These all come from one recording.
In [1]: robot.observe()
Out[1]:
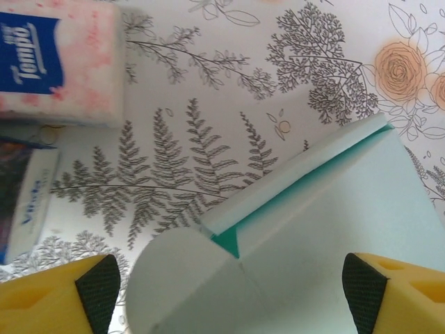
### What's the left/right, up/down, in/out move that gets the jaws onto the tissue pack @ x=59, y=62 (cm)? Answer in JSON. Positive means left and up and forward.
{"left_cm": 7.1, "up_cm": 6.2, "forward_cm": 5.1}

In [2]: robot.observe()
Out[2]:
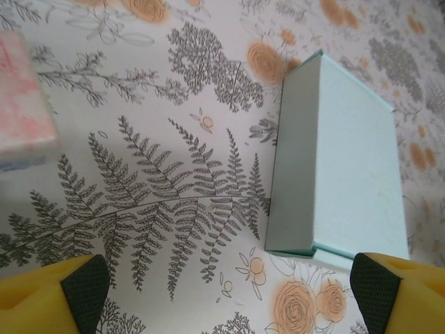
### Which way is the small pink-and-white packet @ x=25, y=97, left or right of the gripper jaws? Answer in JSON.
{"value": "left"}

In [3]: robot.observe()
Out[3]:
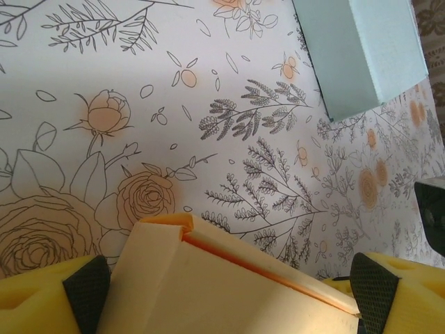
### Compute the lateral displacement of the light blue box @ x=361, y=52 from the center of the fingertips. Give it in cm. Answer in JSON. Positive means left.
{"left_cm": -9.4}

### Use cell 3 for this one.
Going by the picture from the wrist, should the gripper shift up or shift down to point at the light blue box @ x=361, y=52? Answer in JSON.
{"value": "up"}

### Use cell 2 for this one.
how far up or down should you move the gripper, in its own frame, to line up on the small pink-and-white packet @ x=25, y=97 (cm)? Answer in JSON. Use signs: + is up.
{"up_cm": 5.1}

